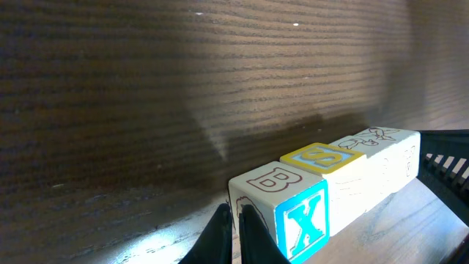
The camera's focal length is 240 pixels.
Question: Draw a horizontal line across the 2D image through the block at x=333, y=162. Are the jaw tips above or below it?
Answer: below

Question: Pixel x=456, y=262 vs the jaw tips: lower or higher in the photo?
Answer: lower

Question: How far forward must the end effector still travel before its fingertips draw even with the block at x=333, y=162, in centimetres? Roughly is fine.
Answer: approx. 2 cm

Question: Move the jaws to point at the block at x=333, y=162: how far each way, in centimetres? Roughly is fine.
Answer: 4 cm right, 1 cm up

